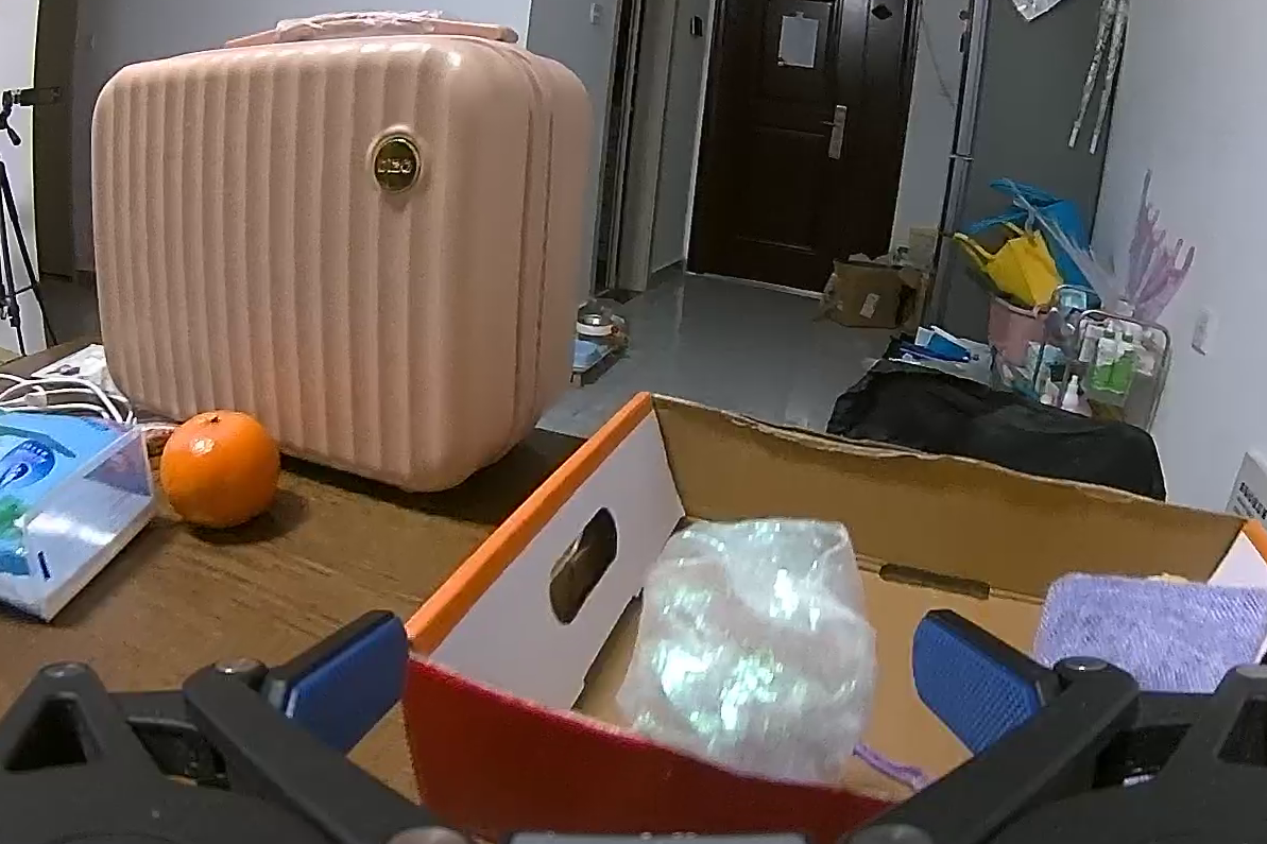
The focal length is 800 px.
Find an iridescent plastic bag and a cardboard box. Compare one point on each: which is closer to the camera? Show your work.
Iridescent plastic bag: pixel (752, 668), depth ≈ 16.5 cm
Cardboard box: pixel (521, 649), depth ≈ 24.9 cm
Compare the depths: 16.5 < 24.9
Closer: iridescent plastic bag
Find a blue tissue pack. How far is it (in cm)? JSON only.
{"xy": [15, 505], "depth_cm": 24.7}
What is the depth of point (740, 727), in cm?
16.3
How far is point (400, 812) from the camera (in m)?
0.064
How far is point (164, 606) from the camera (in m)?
0.292
